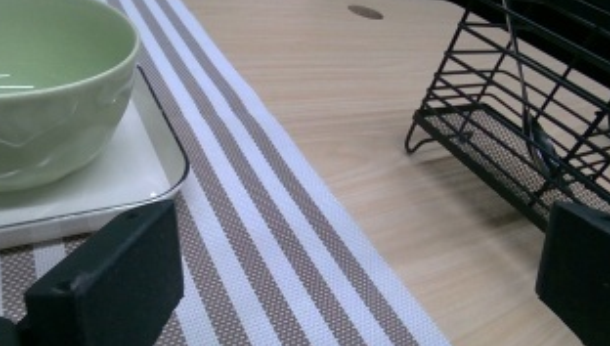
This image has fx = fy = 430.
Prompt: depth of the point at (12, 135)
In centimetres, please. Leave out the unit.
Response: 15.8

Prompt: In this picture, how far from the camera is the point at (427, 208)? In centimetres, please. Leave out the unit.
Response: 26.2

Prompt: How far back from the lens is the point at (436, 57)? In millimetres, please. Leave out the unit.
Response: 487

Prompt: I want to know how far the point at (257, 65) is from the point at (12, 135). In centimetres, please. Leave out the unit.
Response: 23.4

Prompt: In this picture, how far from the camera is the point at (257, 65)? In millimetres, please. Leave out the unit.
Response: 369

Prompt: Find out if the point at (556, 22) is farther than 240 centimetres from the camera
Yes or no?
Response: no

